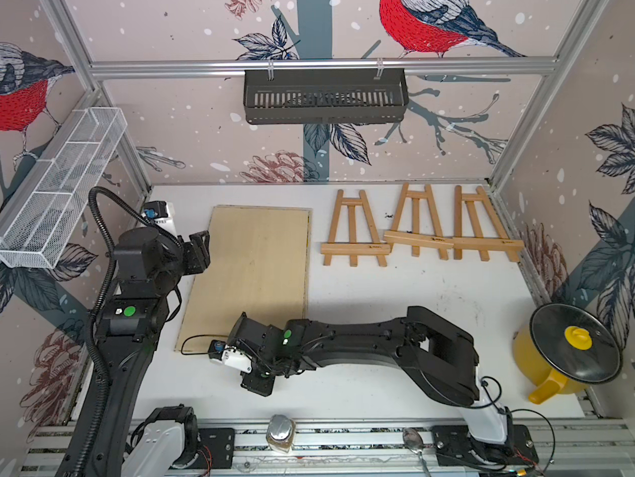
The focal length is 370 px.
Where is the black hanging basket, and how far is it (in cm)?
(269, 100), 95.3 cm
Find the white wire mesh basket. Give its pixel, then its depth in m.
(33, 238), 0.707 m
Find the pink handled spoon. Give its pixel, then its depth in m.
(413, 438), 0.769 m
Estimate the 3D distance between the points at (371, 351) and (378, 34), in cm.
75.5
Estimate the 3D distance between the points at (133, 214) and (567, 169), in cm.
100.7
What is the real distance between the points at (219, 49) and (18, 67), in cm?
42.8
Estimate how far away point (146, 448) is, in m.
0.560
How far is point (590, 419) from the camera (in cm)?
80.5
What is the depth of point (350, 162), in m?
1.224
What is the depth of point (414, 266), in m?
1.052
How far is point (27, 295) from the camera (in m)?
0.762
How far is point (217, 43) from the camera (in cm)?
91.4
